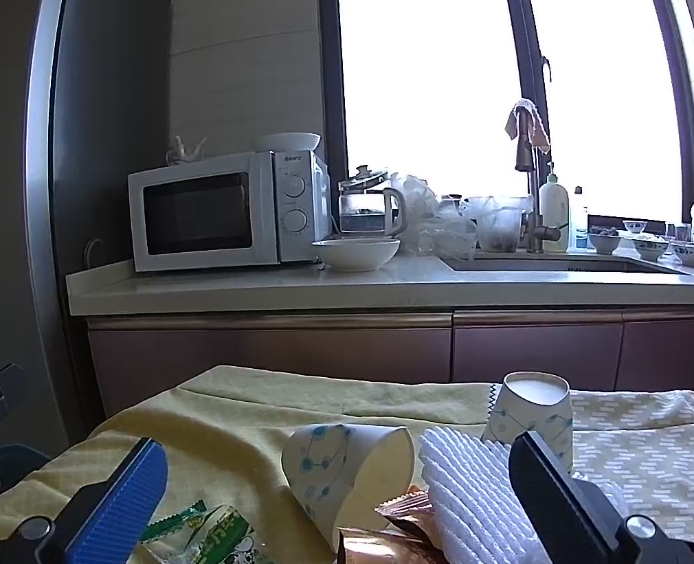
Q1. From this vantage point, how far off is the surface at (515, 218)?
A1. 1.125 metres, roughly.

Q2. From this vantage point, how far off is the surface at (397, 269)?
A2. 0.854 metres, roughly.

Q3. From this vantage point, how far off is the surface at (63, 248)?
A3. 0.743 metres, roughly.

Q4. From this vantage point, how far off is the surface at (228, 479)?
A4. 0.303 metres, roughly.

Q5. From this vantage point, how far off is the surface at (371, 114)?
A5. 1.315 metres, roughly.

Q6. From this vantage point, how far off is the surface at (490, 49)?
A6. 1.242 metres, roughly.

